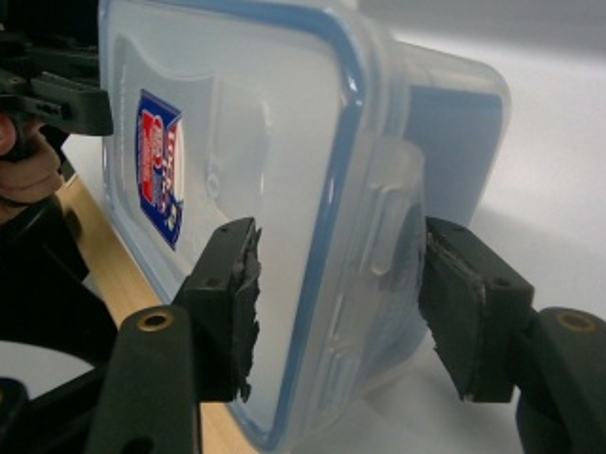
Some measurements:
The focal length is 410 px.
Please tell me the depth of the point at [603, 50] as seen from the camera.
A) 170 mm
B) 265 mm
A
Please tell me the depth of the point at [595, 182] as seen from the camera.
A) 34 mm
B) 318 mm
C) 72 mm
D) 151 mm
D
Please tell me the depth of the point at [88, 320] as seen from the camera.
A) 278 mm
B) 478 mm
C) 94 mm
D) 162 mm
B
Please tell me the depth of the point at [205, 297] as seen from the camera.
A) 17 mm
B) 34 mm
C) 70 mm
C
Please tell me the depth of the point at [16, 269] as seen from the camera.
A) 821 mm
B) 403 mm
B
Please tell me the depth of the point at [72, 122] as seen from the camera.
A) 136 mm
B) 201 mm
B
